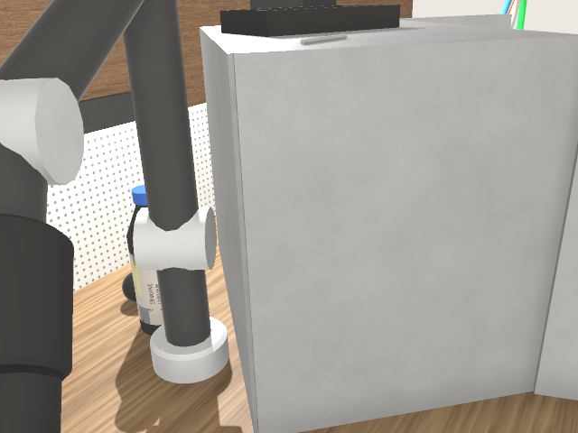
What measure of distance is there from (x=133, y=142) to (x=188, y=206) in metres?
0.617

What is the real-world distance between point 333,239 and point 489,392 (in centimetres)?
22.9

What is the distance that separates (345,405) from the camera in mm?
461

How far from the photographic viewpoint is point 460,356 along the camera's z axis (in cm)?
46.6

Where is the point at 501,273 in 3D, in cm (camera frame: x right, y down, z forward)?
(17.6, 4.8, 44.2)

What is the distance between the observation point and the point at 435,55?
36.2 cm

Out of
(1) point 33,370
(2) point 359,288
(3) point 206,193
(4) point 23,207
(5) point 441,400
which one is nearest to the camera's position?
(1) point 33,370

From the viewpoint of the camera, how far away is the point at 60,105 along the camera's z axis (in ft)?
0.984

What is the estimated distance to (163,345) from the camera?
20.71 inches

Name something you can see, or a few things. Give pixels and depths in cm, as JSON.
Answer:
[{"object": "tray", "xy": [309, 20], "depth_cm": 49.1}]

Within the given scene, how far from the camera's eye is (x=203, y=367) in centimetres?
51.8

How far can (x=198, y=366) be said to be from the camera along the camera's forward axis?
0.515m

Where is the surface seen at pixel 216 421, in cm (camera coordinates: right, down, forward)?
(-6.5, 18.4, 47.6)

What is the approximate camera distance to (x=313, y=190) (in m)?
0.380

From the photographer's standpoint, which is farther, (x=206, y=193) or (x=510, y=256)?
(x=206, y=193)

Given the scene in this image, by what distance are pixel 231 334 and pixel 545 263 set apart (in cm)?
33.2

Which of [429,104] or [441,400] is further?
[441,400]

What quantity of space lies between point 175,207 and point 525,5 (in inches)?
32.73
